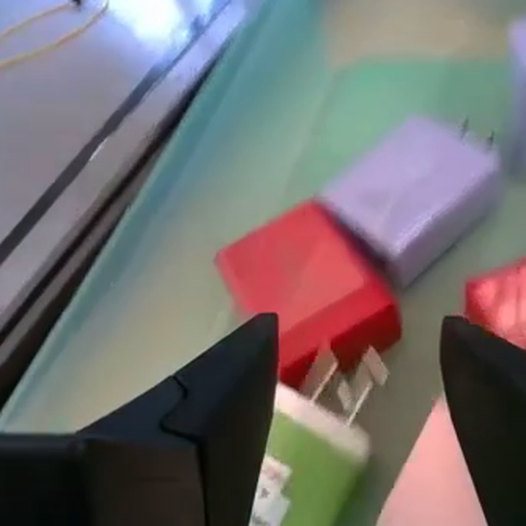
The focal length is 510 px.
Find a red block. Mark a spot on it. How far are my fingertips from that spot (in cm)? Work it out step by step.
Where the fingertips would meet: pixel (357, 336), depth ≈ 11.0 cm
Red block: pixel (296, 273), depth ≈ 17.4 cm
Forward = object depth - fingertip depth = 17.4 - 11.0 = 6.4 cm
Right of the fingertips ≈ -1.5 cm
Down from the fingertips ≈ -1.0 cm
Straight-line distance = √(forward² + right² + down²) = √(6.4² + (-1.5)² + (-1.0)²) = 6.6 cm
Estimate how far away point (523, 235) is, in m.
0.195
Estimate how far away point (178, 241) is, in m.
0.230
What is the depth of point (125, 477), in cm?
4.1
